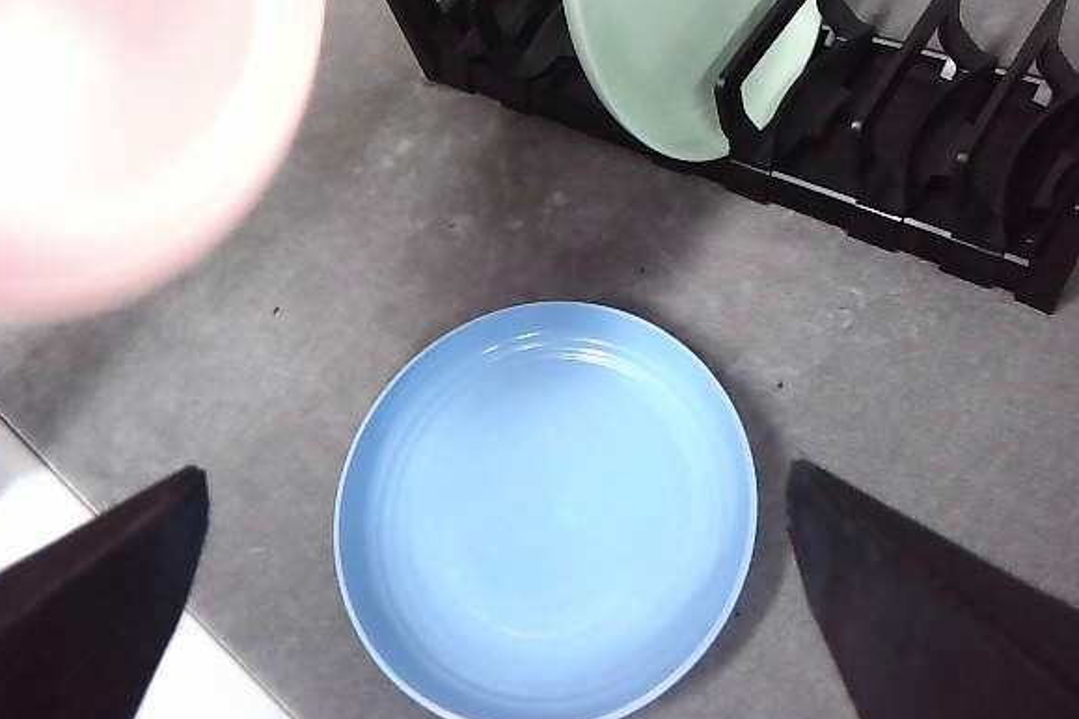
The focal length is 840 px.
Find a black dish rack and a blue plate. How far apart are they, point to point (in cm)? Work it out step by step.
Black dish rack: pixel (949, 120), depth ≈ 42.1 cm
Blue plate: pixel (546, 516), depth ≈ 39.4 cm
Offset in the image plane ≈ 27.8 cm
Depth offset = 42.1 - 39.4 = 2.7 cm
Distance = sqrt(offset in the image plane^2 + depth offset^2) = sqrt(27.8^2 + 2.7^2) = 27.9 cm
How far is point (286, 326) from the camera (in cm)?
51.1
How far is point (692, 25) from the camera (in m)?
0.445
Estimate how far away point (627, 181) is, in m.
0.490
